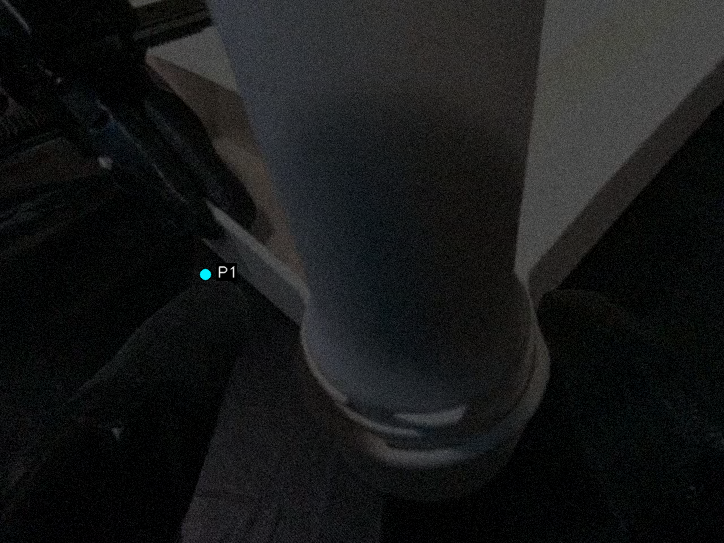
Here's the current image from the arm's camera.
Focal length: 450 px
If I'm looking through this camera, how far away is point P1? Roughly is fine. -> 9 inches
